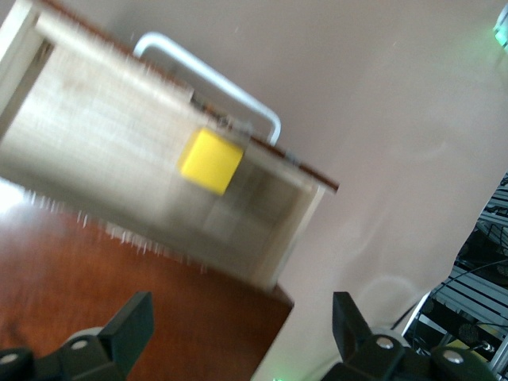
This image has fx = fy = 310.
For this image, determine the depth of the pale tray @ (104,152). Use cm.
34.6 centimetres
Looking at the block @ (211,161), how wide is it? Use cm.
6.1 centimetres
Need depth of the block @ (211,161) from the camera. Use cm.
32.8 centimetres
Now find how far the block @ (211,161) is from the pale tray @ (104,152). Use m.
0.126 metres
